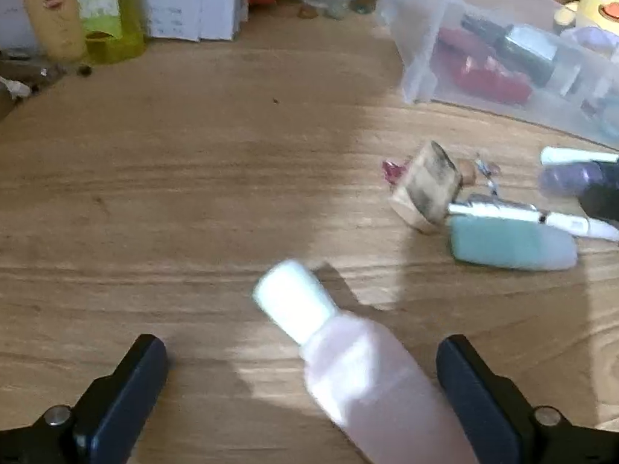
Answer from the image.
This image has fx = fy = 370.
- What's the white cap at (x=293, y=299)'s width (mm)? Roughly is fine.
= 26
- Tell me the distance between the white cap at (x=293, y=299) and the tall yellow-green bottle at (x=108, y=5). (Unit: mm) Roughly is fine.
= 236
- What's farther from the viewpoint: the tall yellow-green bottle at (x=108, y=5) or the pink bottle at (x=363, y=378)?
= tall yellow-green bottle
